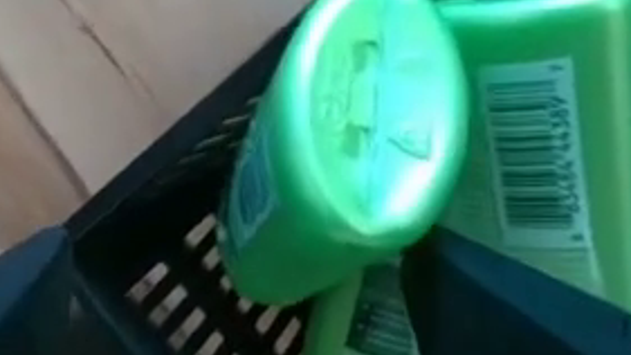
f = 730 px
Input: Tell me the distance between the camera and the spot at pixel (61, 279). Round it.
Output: 0.09 m.
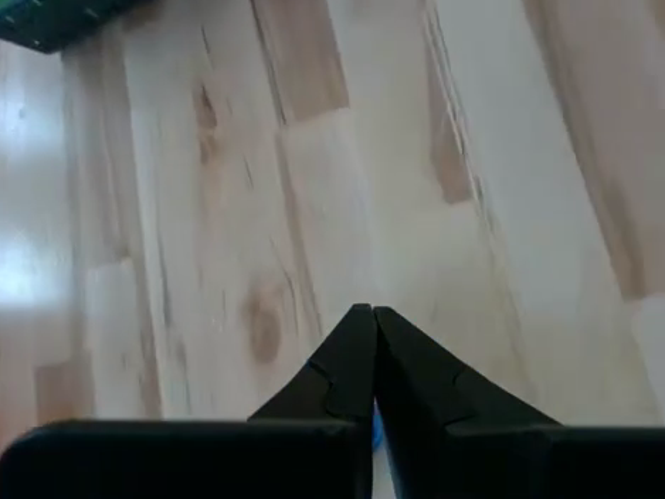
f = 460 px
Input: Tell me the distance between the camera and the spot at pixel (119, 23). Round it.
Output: 0.29 m.
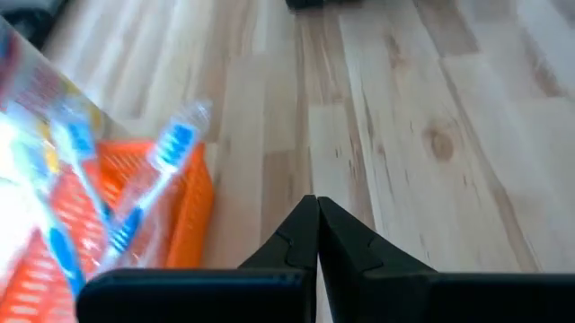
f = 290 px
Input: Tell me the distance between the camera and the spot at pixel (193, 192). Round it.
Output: 0.20 m.
